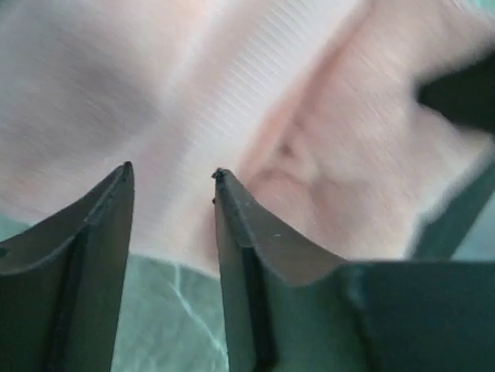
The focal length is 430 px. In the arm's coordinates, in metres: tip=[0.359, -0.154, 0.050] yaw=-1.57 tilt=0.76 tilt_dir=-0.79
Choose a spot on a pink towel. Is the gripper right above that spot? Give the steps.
Pink towel: at (194, 28)
Spot straight below the gripper: (131, 143)
Error right in the picture ≈ 0.028 m
Error up in the picture ≈ 0.044 m
Picture right, in the arm's axes = (cos(yaw), sin(yaw)) = (cos(-1.57), sin(-1.57)) = (0.001, -1.000)
Picture up, in the arm's axes = (-sin(yaw), cos(yaw)) = (1.000, 0.001)
Move = error right × picture right + error up × picture up = 0.028 × (0.001, -1.000) + 0.044 × (1.000, 0.001) = (0.044, -0.028) m
Goal = tip + move = (0.359, -0.154) + (0.044, -0.028) = (0.403, -0.182) m
Distance to move = √(0.044² + (-0.028)²) = 0.052 m
Lined up (within 0.02 m)? 0.052 ≥ 0.02, so no
